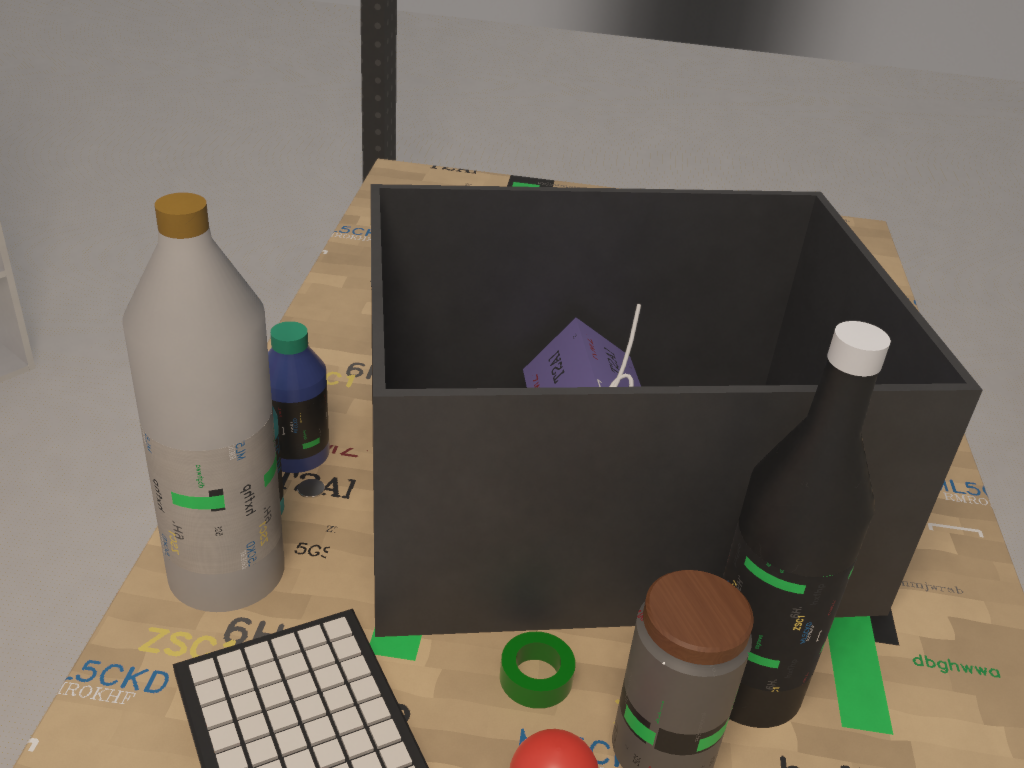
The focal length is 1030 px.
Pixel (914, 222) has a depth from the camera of 3.50 m.
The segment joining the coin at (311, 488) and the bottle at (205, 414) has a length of 0.23 m.
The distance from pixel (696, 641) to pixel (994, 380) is 2.45 m.
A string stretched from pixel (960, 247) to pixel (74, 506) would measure 2.77 m.
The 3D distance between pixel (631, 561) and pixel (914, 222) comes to 3.12 m.
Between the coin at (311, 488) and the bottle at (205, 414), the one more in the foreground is the bottle.
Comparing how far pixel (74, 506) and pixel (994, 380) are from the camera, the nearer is pixel (74, 506).
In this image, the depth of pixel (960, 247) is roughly 3.37 m.
